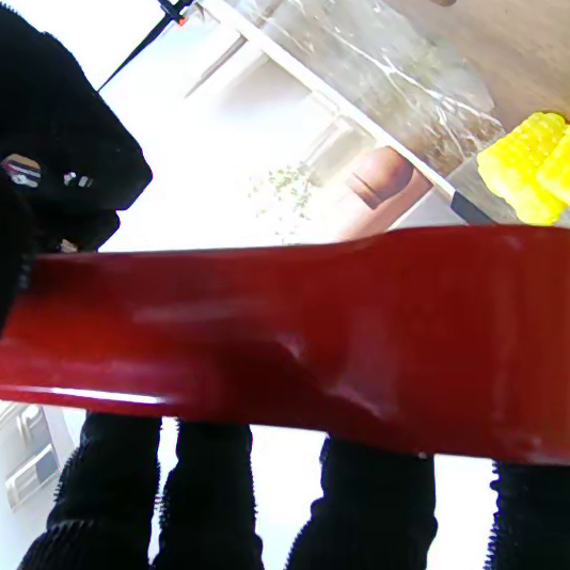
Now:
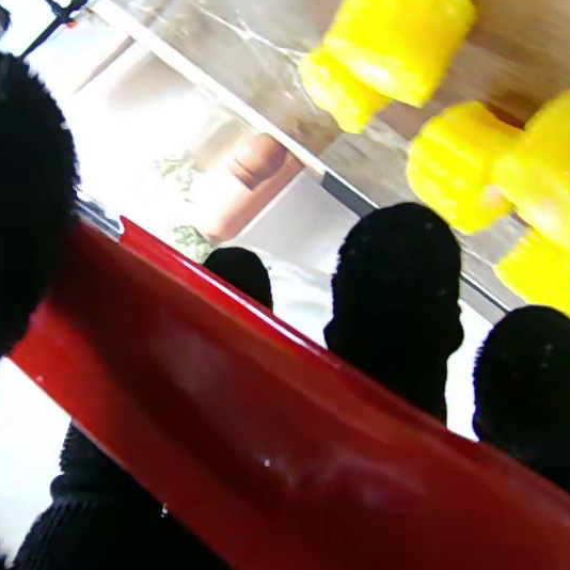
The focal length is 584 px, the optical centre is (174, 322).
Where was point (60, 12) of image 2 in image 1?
[169, 9]
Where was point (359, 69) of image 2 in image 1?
[569, 198]
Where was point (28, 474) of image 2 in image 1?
hidden
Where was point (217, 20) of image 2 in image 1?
[355, 50]
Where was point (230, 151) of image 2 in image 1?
[349, 164]
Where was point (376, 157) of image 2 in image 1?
hidden
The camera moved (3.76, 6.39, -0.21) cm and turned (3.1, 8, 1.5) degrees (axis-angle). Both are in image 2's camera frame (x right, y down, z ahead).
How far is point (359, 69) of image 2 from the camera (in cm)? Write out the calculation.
Match in image 1: (569, 198)
Lens distortion: small
With the camera's turn undone = (569, 198) rotated by (-3.1, -8, -1.5) degrees = (454, 231)
Disparity in y = 231 − 69 = 162 px
Pixels from centre = 231 − 322 = -91 px
Depth = (focal length × move down − pixels from centre × move ahead) ÷ disparity = (584 × 6.39 − (-91) × (-0.21)) ÷ 162 = (3731.76 − 19.11) ÷ 162 = 3712.65 ÷ 162 = 22.9 cm
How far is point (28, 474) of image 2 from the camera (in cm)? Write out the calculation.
Match in image 1: hidden, so can't triangulate
Depth ≈ 74.7 cm
